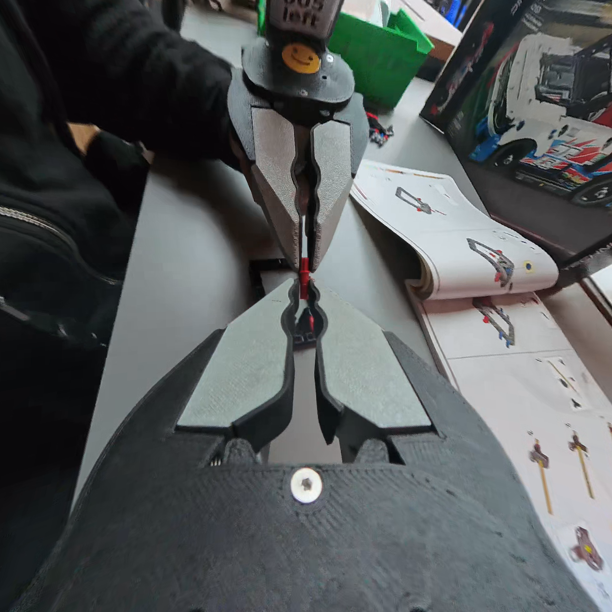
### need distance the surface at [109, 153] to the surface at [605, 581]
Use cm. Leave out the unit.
52.6

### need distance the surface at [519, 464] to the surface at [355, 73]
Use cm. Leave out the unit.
61.9

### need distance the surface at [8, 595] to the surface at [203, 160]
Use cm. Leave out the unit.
40.3

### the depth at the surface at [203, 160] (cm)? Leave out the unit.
30.6

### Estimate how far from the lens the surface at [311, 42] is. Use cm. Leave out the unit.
17.8

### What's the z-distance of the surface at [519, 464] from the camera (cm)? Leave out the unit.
21.3

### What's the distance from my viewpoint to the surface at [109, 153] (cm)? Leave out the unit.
24.6

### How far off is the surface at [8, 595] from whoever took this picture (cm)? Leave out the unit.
18.2

